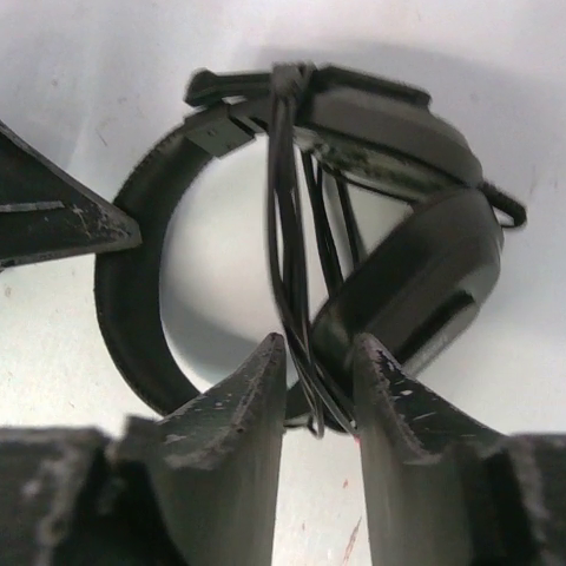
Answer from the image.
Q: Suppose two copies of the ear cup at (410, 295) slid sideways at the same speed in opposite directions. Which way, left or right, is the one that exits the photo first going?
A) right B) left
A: A) right
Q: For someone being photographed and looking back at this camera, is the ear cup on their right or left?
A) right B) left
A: B) left
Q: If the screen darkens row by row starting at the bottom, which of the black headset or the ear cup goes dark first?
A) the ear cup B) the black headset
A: A) the ear cup
